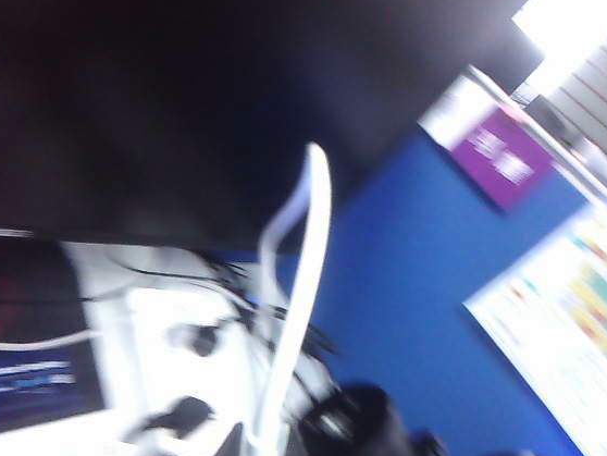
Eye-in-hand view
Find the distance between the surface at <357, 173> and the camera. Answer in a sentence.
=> I'd estimate 47.6 centimetres.
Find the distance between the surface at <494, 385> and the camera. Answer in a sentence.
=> I'd estimate 60.7 centimetres.
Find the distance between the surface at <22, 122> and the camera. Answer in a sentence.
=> I'd estimate 26.1 centimetres.
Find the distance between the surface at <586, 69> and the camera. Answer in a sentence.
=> I'd estimate 179.9 centimetres.
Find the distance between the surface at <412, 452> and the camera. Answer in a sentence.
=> I'd estimate 23.7 centimetres.
